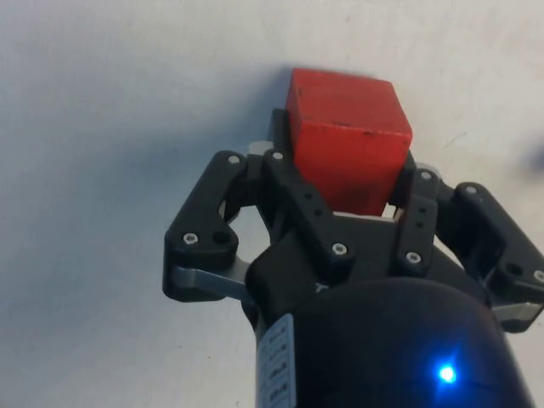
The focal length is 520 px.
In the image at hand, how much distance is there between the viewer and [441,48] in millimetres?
257

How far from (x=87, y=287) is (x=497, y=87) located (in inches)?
10.90

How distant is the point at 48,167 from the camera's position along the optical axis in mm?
282

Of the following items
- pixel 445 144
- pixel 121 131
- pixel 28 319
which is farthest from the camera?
pixel 28 319

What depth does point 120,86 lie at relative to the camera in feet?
0.840

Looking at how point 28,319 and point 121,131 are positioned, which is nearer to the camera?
point 121,131

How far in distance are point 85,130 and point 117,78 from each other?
35mm

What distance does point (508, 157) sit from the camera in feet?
0.999

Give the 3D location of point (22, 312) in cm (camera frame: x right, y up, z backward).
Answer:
(-17.1, -6.8, -35.5)

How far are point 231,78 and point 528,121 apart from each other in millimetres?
166

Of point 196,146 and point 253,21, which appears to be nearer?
point 253,21

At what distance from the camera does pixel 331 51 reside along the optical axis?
253 millimetres

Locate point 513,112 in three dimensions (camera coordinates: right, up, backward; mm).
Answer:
(131, 55, -285)

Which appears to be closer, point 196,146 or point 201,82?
point 201,82

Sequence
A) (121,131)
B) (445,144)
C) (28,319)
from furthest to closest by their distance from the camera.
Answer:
1. (28,319)
2. (445,144)
3. (121,131)

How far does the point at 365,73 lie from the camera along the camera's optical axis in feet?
0.862

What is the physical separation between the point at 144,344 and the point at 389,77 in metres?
0.261

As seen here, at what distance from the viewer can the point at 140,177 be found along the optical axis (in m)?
0.291

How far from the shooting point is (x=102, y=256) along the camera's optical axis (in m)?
0.328

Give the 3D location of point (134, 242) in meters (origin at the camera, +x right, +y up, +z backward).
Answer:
(-0.087, -0.018, -0.323)

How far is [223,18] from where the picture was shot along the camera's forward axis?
239 mm

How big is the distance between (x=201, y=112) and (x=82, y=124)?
61 millimetres

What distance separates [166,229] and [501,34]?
0.697 feet
